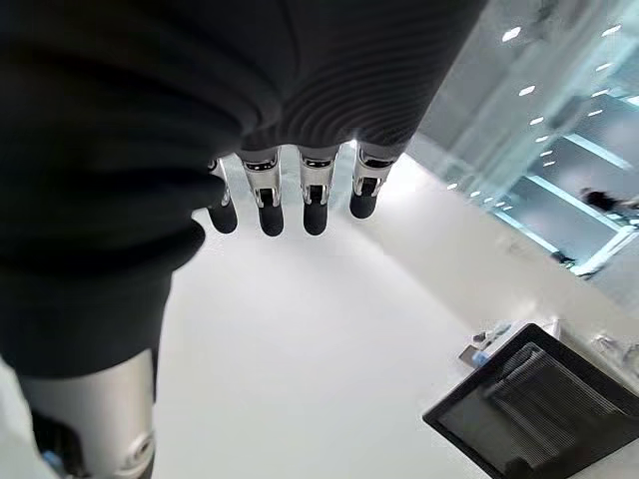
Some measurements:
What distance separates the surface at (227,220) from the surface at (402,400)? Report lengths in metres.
approx. 0.813 metres
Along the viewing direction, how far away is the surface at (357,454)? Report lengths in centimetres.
approx. 71.5 centimetres
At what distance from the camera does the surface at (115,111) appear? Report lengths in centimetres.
approx. 4.3 centimetres
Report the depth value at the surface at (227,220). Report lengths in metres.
approx. 0.219 metres
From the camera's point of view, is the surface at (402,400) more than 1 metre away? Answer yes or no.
no
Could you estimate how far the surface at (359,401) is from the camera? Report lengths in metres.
approx. 0.803 metres
